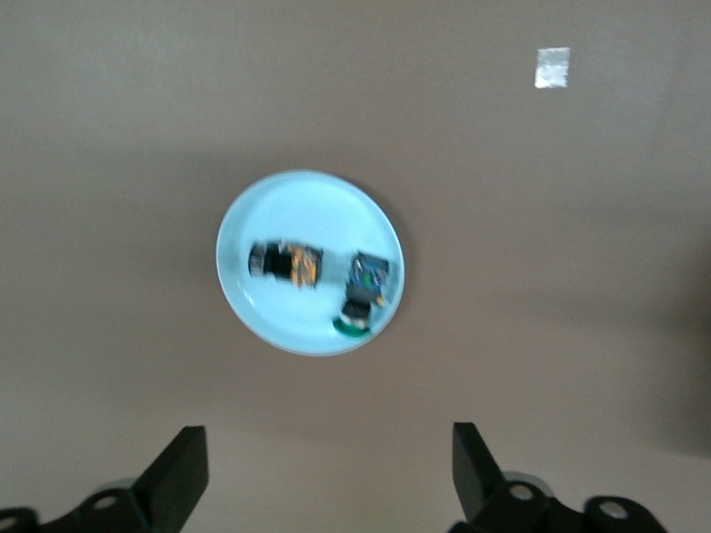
Operator: From where this photo was taken, how far away is the point at <166, 311>? Use a full sentence.
Robot: The camera sees the point at <166, 311> at a depth of 47.1 cm.
Operator: Where along the depth axis is the orange switch @ <287, 263>, counting from the camera? Use a full sentence.
Robot: The camera depth at the orange switch @ <287, 263> is 40.0 cm.
Operator: How much distance lies between the orange switch @ <287, 263> and the point at <256, 70>, point to point? Use a full sentence.
Robot: The distance of the orange switch @ <287, 263> from the point at <256, 70> is about 17.3 cm.
